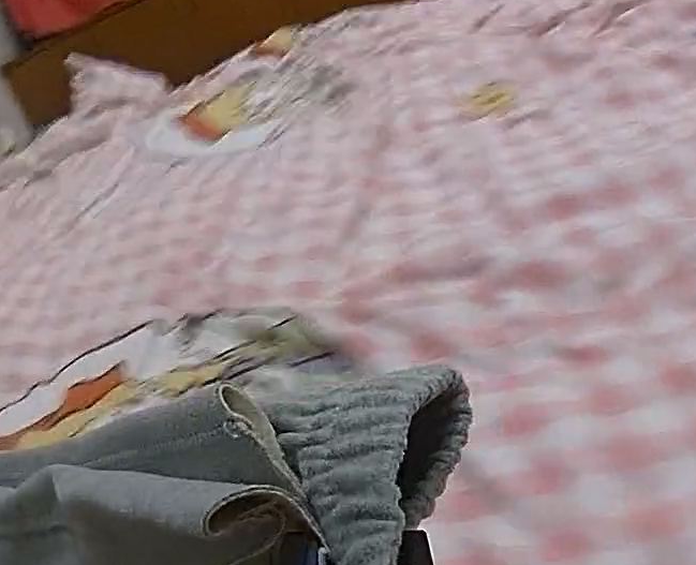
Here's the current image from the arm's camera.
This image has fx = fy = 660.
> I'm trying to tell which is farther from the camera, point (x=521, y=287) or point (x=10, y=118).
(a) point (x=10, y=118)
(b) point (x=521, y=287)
a
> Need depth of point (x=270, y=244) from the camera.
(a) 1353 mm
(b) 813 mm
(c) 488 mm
c
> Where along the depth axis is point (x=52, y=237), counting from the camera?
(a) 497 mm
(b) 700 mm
b
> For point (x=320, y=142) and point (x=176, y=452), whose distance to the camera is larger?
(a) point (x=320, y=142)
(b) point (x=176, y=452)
a
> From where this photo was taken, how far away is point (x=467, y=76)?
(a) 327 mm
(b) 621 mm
b
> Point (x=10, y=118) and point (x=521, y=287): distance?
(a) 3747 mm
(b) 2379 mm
b
